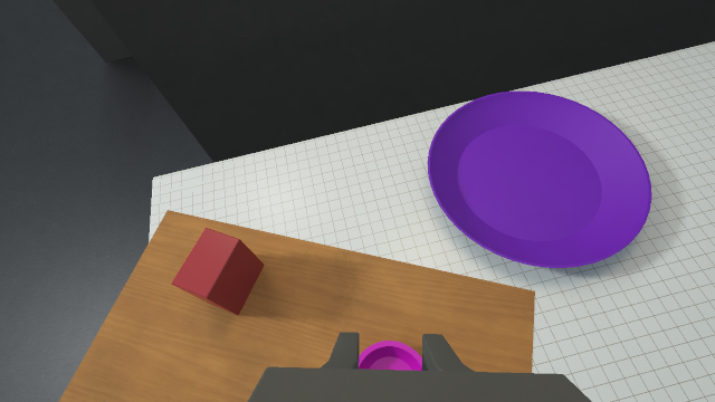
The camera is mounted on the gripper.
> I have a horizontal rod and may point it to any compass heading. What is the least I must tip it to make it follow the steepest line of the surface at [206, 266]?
0 degrees.
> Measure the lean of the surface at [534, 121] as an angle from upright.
62 degrees.
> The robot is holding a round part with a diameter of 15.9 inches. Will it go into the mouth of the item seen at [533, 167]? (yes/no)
No.
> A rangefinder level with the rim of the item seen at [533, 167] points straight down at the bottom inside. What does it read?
0.9 inches.
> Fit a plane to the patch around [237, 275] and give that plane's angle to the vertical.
0 degrees.
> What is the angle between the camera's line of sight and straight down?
29 degrees.
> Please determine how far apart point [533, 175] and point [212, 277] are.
14.6 inches.
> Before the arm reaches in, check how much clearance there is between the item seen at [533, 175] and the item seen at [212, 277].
8.1 inches.
